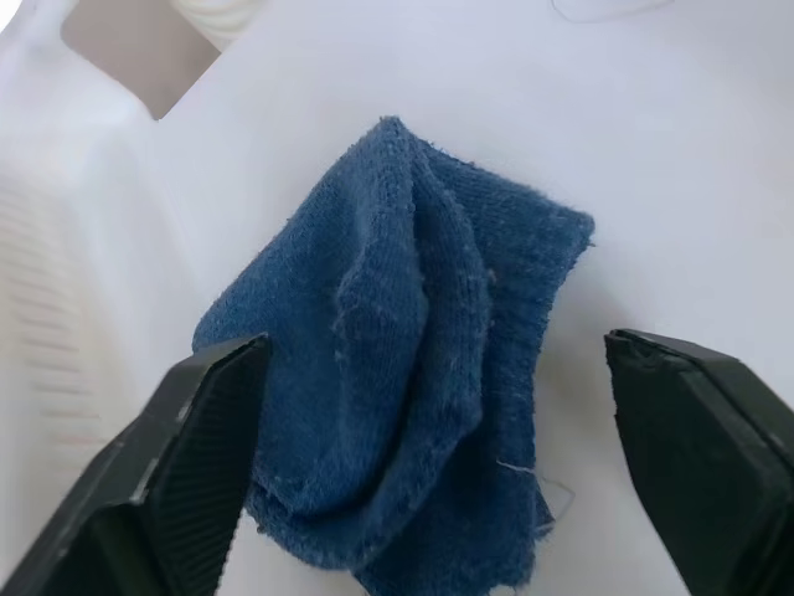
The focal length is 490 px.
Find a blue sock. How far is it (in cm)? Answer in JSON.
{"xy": [397, 360], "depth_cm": 9.4}
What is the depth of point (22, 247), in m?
0.202
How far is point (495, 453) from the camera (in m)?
0.098
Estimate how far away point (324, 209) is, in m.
0.127
